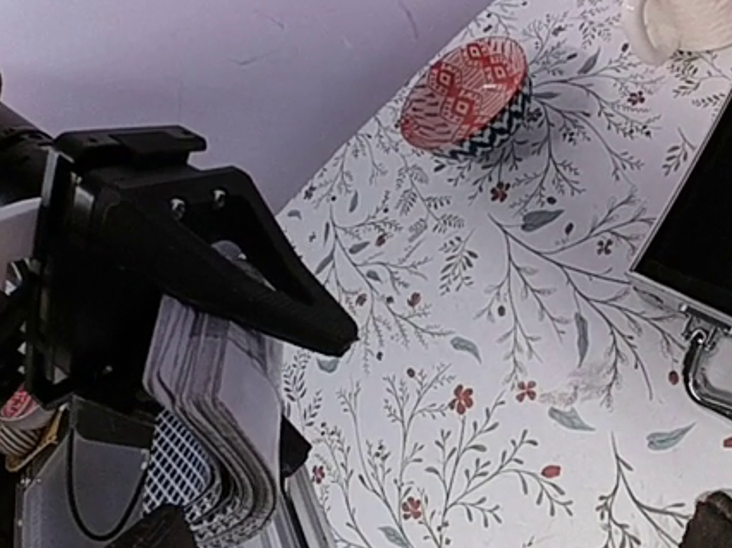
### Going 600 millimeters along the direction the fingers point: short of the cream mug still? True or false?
false

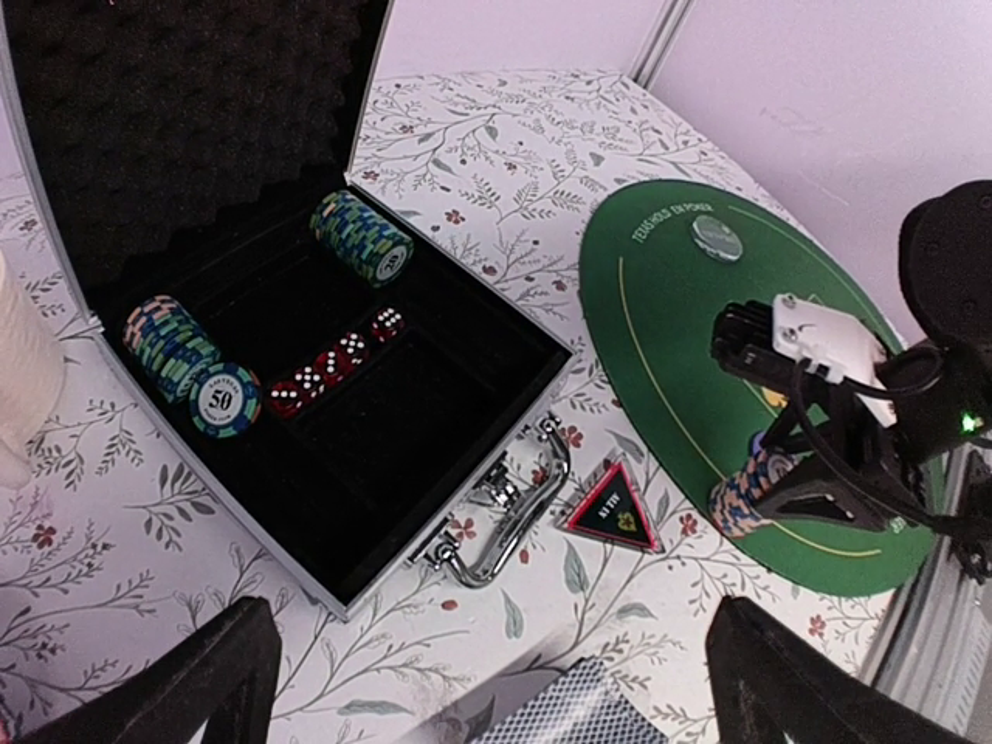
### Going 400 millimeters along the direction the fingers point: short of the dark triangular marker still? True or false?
false

